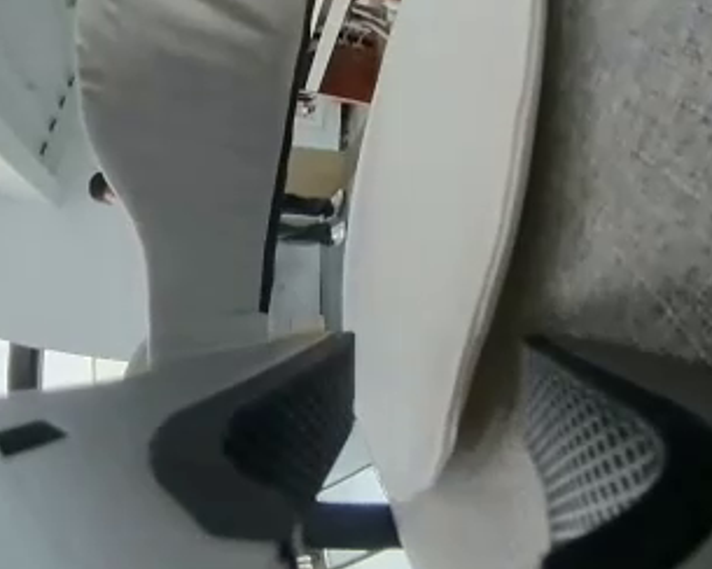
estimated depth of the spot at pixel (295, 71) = 29.1cm
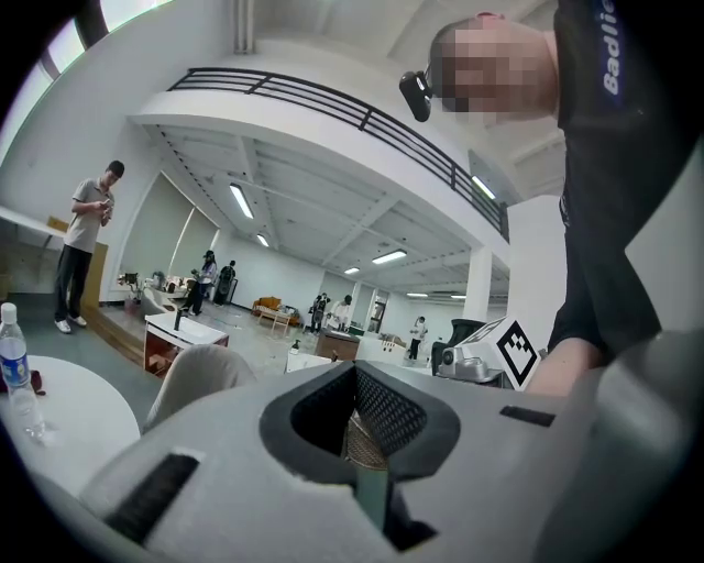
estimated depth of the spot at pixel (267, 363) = 250.8cm
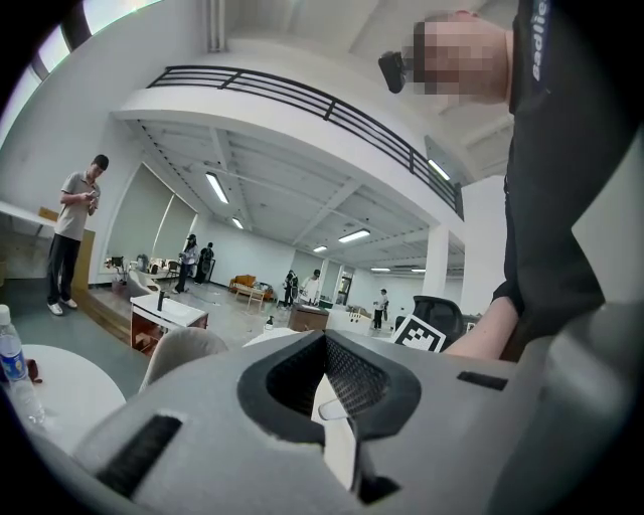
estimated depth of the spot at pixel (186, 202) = 363.2cm
